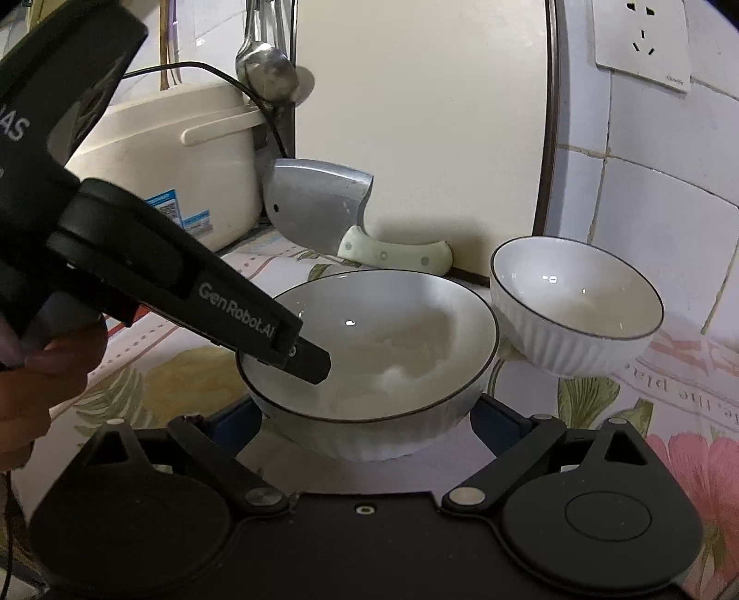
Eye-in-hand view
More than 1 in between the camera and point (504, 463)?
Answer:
yes
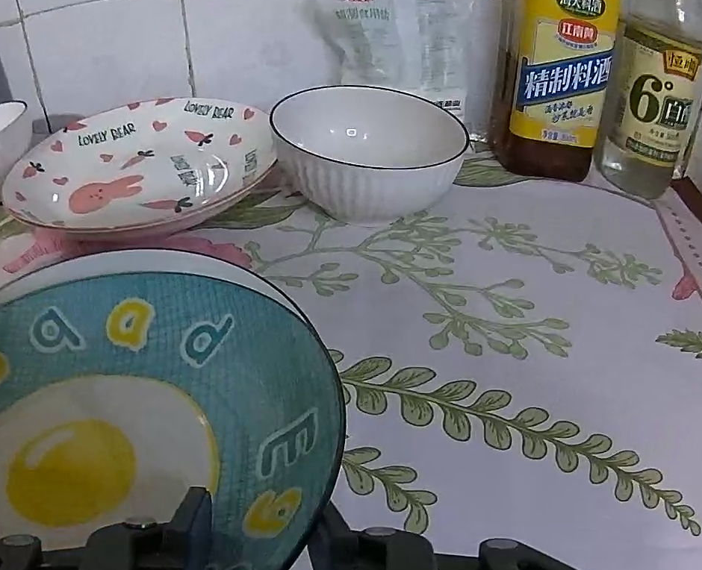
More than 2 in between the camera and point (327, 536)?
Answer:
yes
